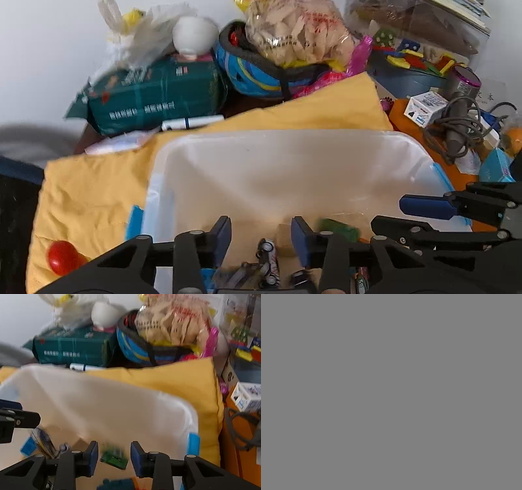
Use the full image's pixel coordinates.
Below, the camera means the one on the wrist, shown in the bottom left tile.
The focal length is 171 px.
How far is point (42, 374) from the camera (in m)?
0.24
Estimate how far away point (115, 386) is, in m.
0.21
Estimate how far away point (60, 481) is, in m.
0.06
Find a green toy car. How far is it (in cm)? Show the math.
Position in the image: (114, 455)
Opposite edges: (101, 451), (128, 462)
Size in pixels = √((128 − 101)² + (462 − 451)²) = 29 px
Real size ≈ 4.8 cm
Depth = focal length × real size / size in pixels = 171 × 4.8 / 29 = 28.3 cm
